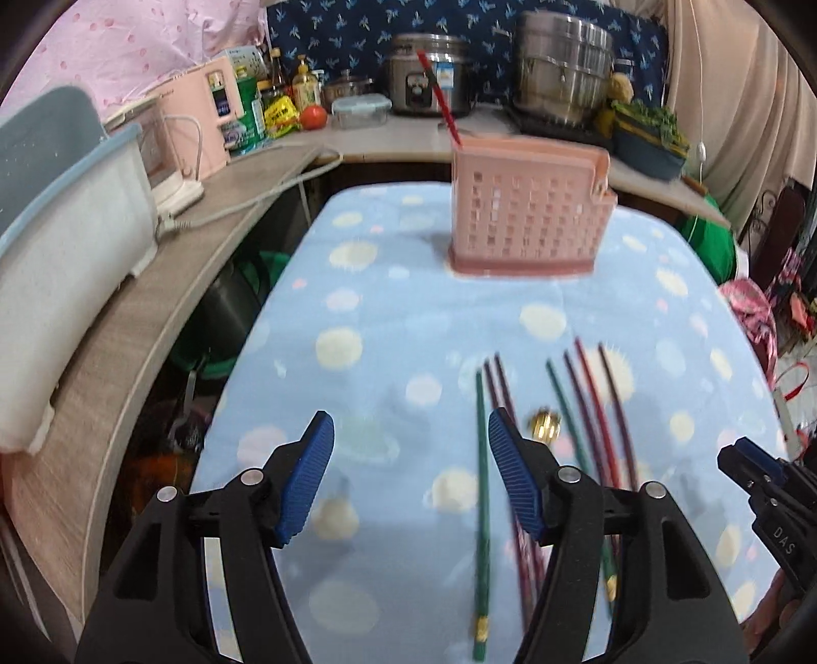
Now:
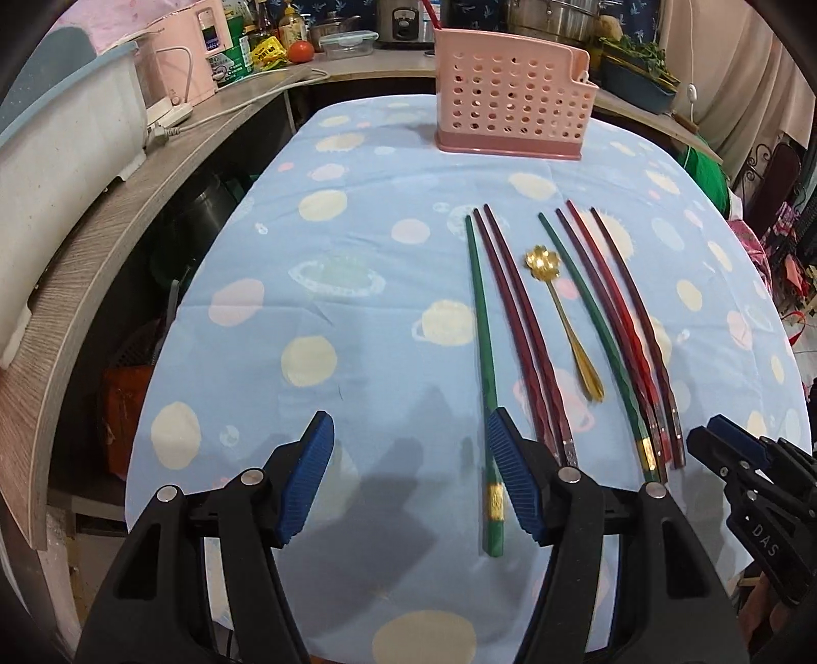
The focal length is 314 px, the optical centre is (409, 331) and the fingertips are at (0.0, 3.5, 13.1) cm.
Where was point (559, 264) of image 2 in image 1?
[560, 423]
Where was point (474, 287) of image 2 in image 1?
[480, 451]
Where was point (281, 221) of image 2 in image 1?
[299, 363]
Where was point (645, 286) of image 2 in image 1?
[639, 427]
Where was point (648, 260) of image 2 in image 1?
[646, 396]
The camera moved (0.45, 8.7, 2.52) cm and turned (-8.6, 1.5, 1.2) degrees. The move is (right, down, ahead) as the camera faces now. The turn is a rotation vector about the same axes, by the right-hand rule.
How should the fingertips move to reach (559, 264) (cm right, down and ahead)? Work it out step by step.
Match in image 1: (560, 423)
Lens distortion: too large to triangulate
Depth by eye ≈ 21.7 cm
Right of the camera ≈ 11.5 cm
Down from the camera ≈ -5.1 cm
From the fingertips = (right, down, depth) - fingertips = (11.5, -5.1, 21.7) - (0.0, 3.5, 13.1) = (11.5, -8.6, 8.6) cm
Would closing now pinch that exact spot? no
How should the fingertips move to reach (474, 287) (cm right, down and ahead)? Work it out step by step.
Match in image 1: (480, 451)
Lens distortion: too large to triangulate
Depth by eye ≈ 20.7 cm
Right of the camera ≈ 4.4 cm
Down from the camera ≈ -3.0 cm
From the fingertips = (right, down, depth) - fingertips = (4.4, -3.0, 20.7) - (0.0, 3.5, 13.1) = (4.4, -6.5, 7.6) cm
Would closing now pinch that exact spot? no
